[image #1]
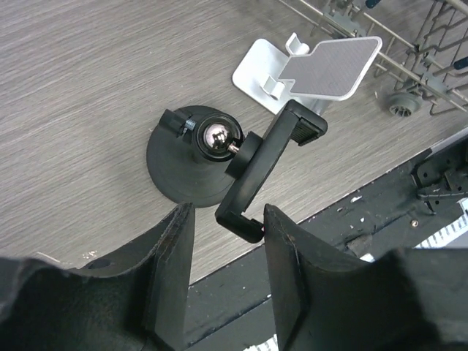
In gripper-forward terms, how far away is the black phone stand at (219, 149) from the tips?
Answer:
2.5 centimetres
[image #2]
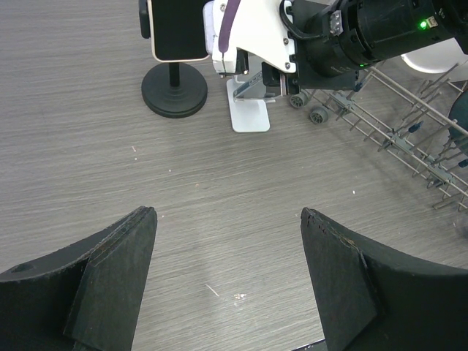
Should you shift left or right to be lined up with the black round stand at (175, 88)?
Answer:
left
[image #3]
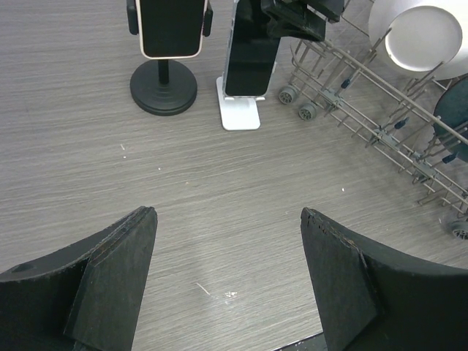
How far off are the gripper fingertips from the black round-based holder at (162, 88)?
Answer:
38.2 centimetres
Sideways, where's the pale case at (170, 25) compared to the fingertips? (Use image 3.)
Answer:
6.8 centimetres left
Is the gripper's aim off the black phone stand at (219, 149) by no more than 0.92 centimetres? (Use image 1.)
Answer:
nope
